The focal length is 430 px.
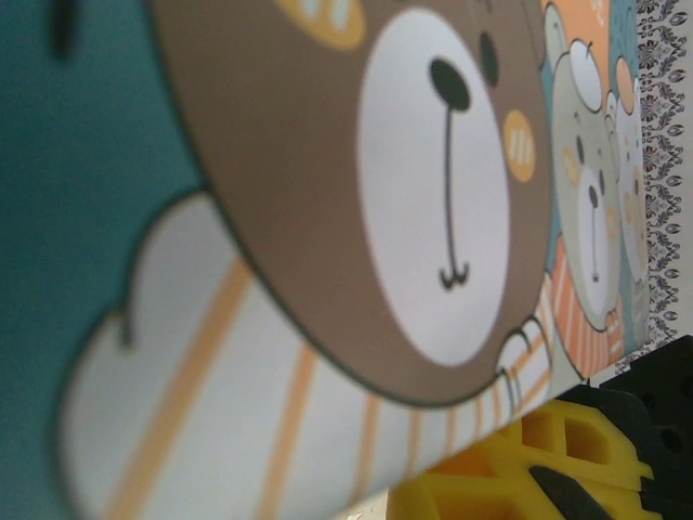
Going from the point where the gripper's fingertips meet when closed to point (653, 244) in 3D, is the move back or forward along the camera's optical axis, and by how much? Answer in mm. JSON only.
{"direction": "forward", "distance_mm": 444}

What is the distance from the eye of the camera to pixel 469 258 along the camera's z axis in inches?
2.54

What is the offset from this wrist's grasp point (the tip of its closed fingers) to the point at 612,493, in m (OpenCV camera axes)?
(0.065, 0.021, 0.007)

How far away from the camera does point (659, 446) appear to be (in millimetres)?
111

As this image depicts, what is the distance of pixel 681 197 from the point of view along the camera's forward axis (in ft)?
1.670

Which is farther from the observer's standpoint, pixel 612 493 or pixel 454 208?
pixel 612 493

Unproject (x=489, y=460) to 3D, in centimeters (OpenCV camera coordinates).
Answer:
(2.3, 3.0, 6.5)

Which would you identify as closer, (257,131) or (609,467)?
(257,131)

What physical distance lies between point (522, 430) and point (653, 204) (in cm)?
55.1

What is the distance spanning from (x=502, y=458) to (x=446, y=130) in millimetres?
50

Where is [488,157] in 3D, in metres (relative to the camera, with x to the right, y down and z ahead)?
(0.024, -0.017, 0.068)

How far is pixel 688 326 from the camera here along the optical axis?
545mm

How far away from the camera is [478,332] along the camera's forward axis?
6.5 cm

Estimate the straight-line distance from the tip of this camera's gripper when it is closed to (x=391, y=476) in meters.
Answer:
0.041

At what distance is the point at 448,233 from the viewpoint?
0.061 m

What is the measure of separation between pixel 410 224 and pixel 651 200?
2.004 ft

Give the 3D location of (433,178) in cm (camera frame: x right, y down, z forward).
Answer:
(1.3, -1.2, 5.9)

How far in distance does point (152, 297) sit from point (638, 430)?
0.424 feet

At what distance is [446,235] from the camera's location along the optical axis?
6.1 centimetres

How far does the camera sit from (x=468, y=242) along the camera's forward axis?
0.065m

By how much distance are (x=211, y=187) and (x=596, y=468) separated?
0.114 meters

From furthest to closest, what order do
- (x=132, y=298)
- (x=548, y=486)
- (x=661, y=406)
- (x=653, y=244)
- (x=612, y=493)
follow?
(x=653, y=244) > (x=661, y=406) > (x=612, y=493) > (x=548, y=486) > (x=132, y=298)

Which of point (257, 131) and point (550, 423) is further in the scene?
point (550, 423)

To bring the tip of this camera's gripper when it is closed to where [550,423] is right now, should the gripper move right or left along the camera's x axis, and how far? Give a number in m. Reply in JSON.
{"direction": "right", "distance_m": 0.055}

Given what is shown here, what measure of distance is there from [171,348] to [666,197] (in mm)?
641

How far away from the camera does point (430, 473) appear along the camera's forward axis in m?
0.062

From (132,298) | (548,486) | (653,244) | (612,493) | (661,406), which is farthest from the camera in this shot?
(653,244)
